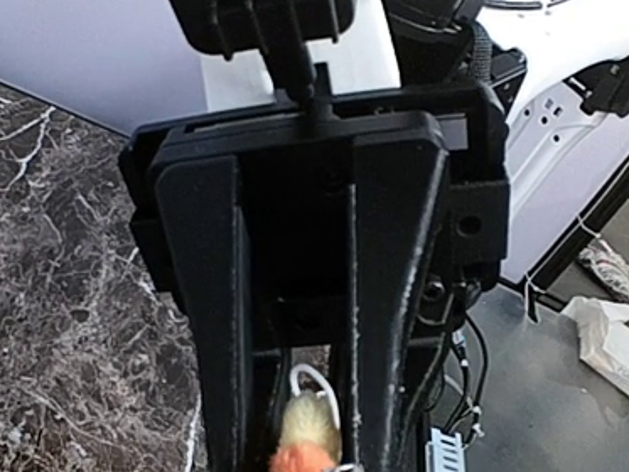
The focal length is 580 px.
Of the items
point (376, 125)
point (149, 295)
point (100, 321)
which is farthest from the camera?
point (149, 295)

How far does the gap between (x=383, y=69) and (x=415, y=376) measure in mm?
79

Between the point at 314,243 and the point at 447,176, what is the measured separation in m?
0.04

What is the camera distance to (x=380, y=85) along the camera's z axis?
0.15m

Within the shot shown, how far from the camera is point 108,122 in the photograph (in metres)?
0.76

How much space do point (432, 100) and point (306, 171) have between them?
3.8 centimetres

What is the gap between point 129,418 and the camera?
428mm

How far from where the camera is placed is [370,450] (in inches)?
3.53

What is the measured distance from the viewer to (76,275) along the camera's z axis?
507 mm

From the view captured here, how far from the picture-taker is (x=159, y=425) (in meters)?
0.43

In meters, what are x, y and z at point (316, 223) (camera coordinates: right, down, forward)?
(0.000, -0.003, 0.145)

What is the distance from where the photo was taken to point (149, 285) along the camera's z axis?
54.2 cm

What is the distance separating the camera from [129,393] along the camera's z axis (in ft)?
1.46

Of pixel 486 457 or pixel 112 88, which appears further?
pixel 112 88

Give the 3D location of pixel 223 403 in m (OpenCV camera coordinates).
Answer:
(-0.016, 0.030, 0.099)

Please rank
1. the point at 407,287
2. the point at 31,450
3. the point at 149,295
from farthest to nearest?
the point at 149,295
the point at 31,450
the point at 407,287

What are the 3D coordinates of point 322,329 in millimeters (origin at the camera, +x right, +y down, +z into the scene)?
(2, 27, 165)

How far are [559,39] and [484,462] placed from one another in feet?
1.44

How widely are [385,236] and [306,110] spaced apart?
4.6 centimetres

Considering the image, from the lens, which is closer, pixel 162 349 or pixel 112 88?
pixel 162 349

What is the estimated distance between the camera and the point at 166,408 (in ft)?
1.48

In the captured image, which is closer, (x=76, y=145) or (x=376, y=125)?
(x=376, y=125)

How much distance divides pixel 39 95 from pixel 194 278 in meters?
0.75
